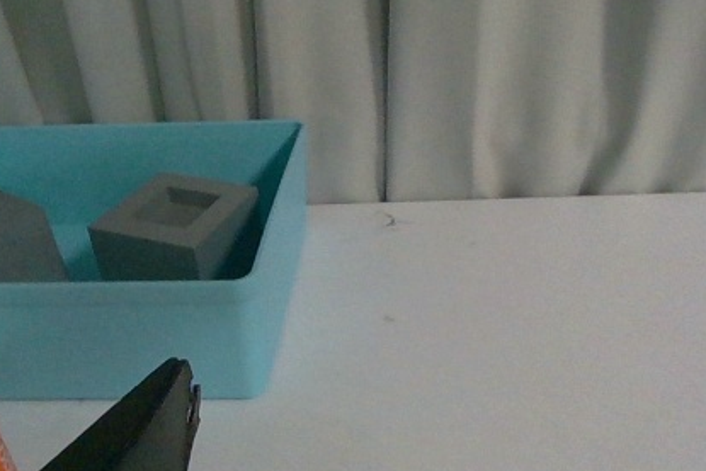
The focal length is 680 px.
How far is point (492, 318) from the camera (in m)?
0.52
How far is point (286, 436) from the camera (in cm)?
42.7
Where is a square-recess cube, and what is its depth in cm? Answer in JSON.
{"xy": [176, 230], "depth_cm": 47.5}
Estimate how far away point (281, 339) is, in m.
0.51
